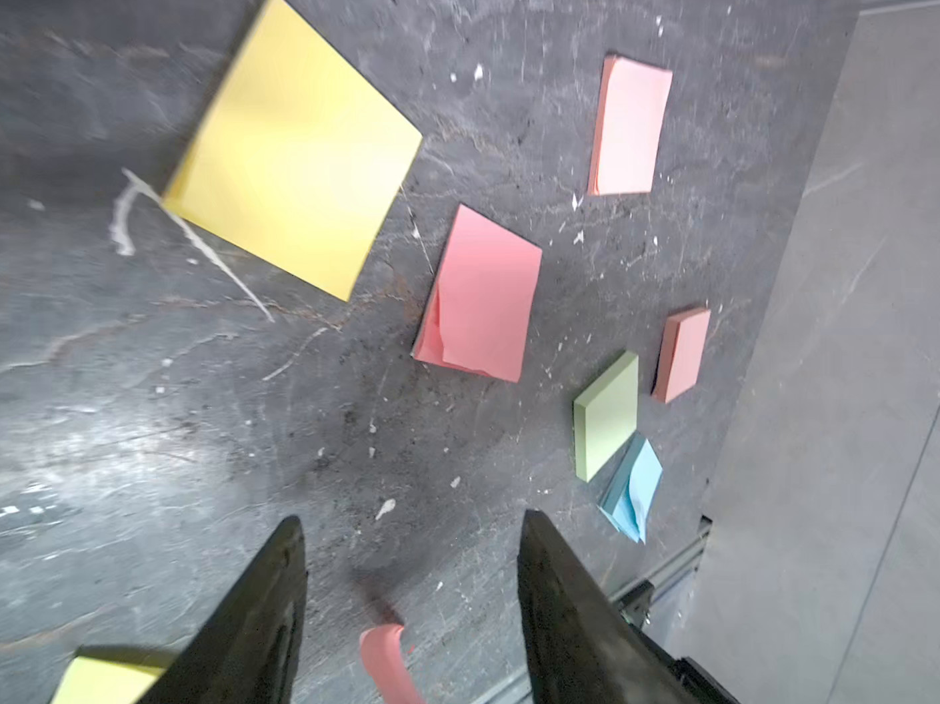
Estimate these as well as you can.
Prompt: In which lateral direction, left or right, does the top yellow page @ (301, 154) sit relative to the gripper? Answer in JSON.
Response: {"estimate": "left"}

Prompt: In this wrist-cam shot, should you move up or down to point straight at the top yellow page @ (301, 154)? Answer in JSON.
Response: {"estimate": "up"}

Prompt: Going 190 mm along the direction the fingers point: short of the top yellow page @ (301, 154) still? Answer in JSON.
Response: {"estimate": false}

